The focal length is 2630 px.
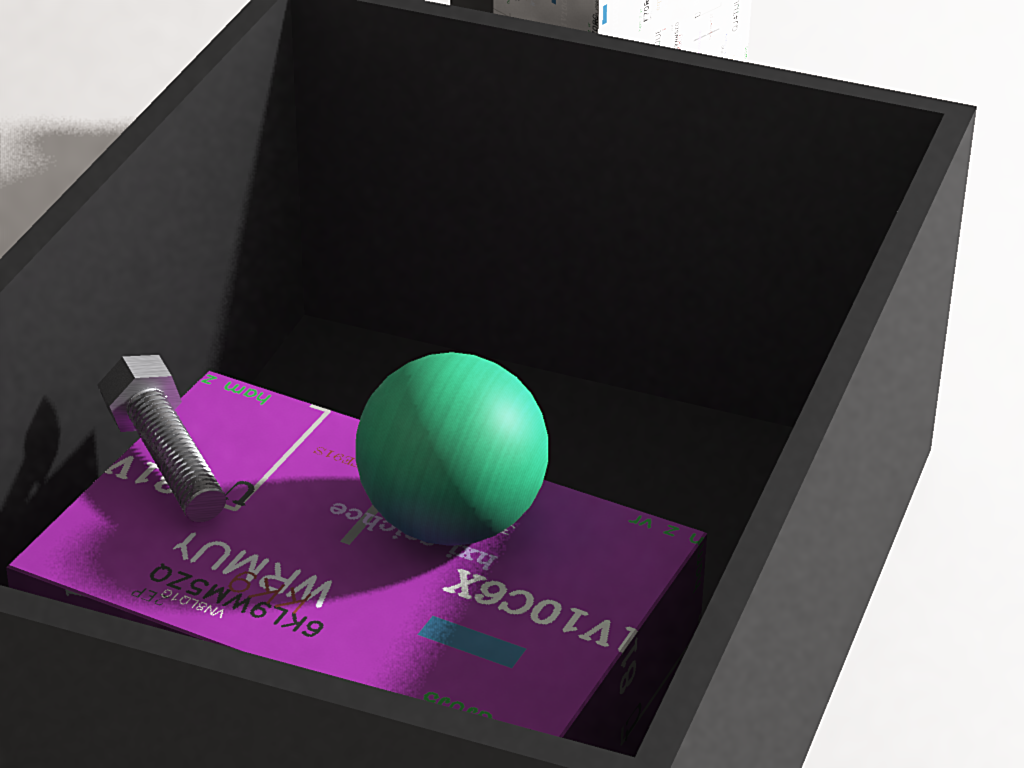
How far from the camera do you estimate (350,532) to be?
0.92 m

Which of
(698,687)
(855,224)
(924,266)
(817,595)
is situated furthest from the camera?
(855,224)

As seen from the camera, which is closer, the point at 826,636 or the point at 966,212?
the point at 826,636

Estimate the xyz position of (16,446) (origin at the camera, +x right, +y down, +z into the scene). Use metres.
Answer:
(-0.180, 0.023, 0.953)

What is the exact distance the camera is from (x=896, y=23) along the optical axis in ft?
4.69

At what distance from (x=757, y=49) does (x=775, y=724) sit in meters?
0.60

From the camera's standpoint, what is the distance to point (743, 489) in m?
1.10

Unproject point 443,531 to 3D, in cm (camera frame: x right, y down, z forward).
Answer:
(-2.3, 5.0, 89.0)

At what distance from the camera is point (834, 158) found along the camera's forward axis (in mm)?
1050

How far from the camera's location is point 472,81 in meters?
1.09

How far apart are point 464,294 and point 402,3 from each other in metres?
0.14

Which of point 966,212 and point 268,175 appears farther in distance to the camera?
point 966,212

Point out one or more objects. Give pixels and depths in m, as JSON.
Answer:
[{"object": "ball", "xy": [451, 449], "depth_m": 0.875}]

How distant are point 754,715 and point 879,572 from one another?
224mm

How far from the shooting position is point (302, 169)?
1.15 metres

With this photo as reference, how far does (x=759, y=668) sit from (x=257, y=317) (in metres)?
0.38

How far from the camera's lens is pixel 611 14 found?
1.11 m

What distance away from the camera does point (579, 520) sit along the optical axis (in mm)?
930
